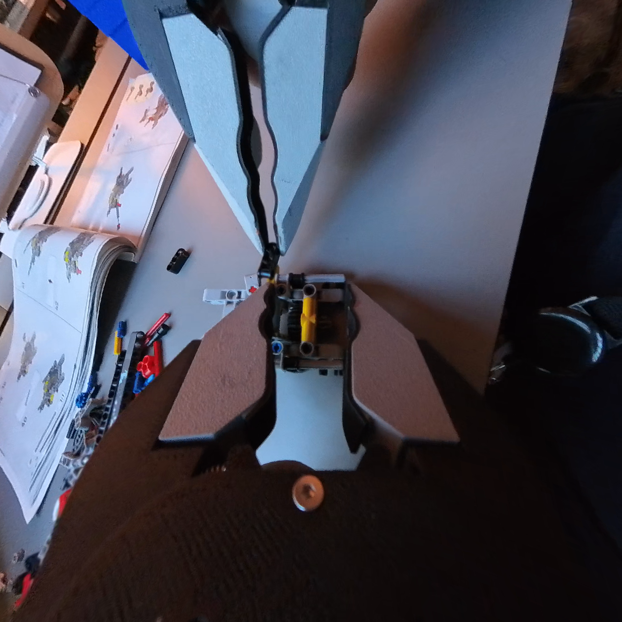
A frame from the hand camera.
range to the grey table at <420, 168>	15.5 centimeters
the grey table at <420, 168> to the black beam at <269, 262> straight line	10.6 centimeters
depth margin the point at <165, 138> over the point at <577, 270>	17.0 centimeters
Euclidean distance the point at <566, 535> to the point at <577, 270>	13.9 centimeters
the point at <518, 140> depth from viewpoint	13.5 centimeters
